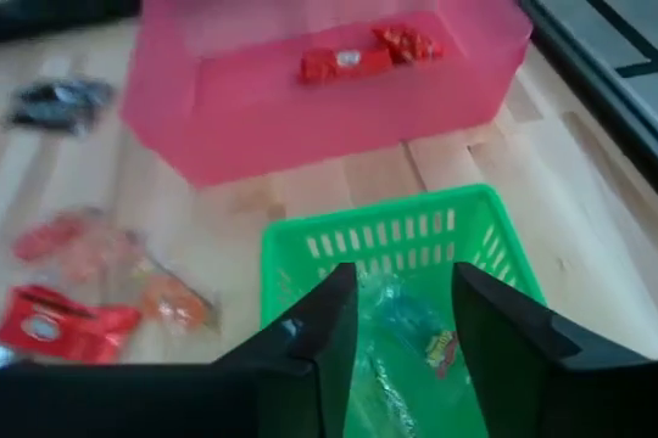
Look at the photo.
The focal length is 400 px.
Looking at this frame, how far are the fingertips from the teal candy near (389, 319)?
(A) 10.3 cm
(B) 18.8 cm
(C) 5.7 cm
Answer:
(A) 10.3 cm
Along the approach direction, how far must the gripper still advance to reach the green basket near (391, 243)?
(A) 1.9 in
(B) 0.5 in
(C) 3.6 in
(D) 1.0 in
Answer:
(C) 3.6 in
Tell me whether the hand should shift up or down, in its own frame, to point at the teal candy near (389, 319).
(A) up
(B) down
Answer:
(B) down
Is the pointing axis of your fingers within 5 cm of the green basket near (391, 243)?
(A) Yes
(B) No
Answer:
(A) Yes
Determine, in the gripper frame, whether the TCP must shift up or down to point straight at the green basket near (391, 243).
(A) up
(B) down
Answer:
(B) down
